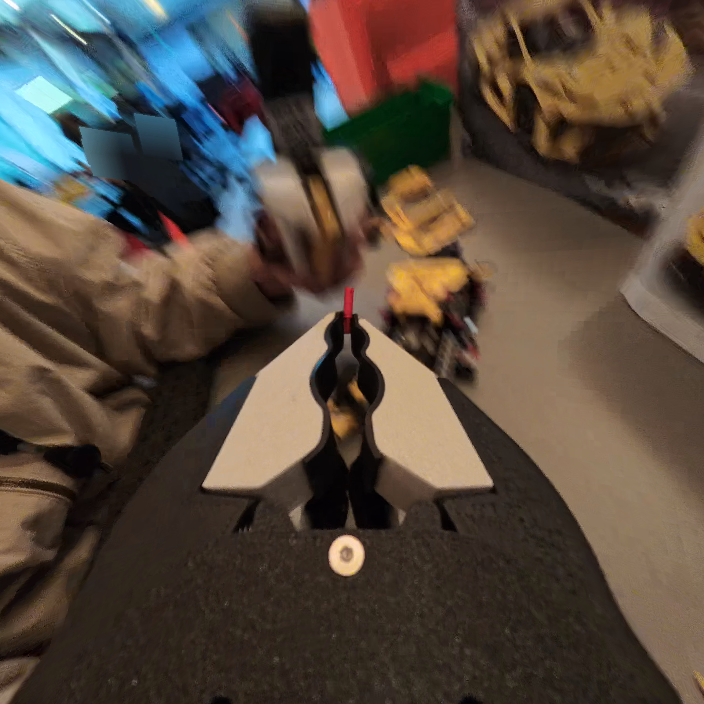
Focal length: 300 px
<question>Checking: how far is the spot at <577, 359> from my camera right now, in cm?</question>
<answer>roughly 24.6 centimeters</answer>
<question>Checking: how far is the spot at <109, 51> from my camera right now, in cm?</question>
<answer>roughly 396.5 centimeters</answer>
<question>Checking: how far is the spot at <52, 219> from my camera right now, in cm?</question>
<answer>roughly 33.5 centimeters</answer>
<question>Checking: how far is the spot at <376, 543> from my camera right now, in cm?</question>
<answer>roughly 5.1 centimeters</answer>
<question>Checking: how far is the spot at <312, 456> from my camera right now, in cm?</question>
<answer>roughly 7.0 centimeters</answer>
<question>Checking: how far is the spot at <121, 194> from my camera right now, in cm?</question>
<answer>roughly 270.7 centimeters</answer>
